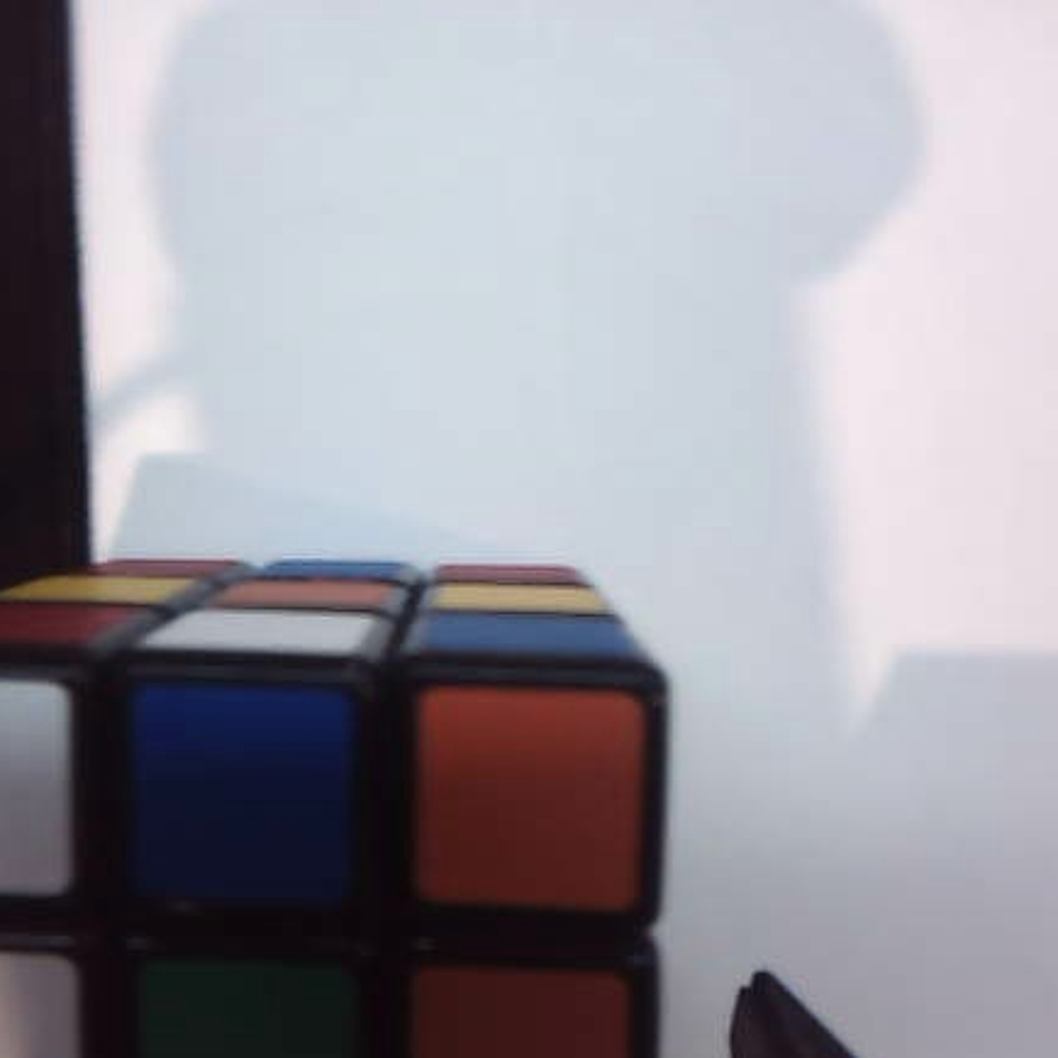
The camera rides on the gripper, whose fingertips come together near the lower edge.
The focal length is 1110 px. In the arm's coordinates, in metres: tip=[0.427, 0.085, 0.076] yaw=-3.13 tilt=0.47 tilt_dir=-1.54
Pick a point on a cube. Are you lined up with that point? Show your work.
Cube: at (254, 737)
Going straight down, the gripper lands at: (329, 1013)
Offset right in the image ≈ -0.004 m
Offset up in the image ≈ 0.028 m
Image right, in the arm's axes = (cos(yaw), sin(yaw)) = (cos(-3.13), sin(-3.13)) = (-1.000, -0.012)
Image up, in the arm's axes = (-sin(yaw), cos(yaw)) = (0.012, -1.000)
Move = offset right × image right + offset up × image up = -0.004 × (-1.000, -0.012) + 0.028 × (0.012, -1.000) = (0.004, -0.028) m
New position = tip + move = (0.427, 0.085) + (0.004, -0.028) = (0.431, 0.057) m
Length of the move = √(0.004² + (-0.028)²) = 0.028 m
Lined up (within 0.02 m)? 0.028 ≥ 0.02, so no
